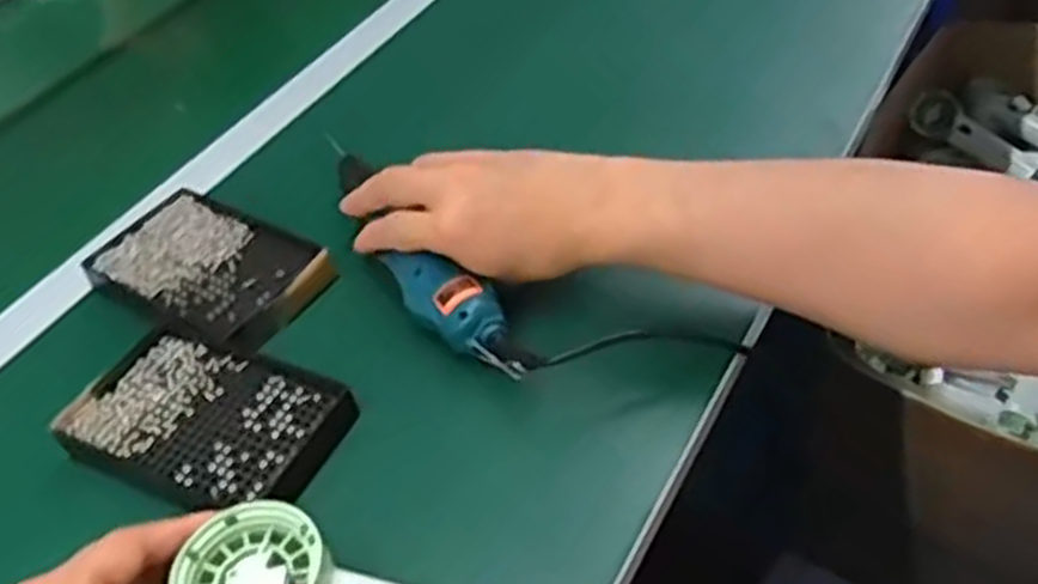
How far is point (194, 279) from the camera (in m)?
0.595
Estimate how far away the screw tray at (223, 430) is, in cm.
52.0
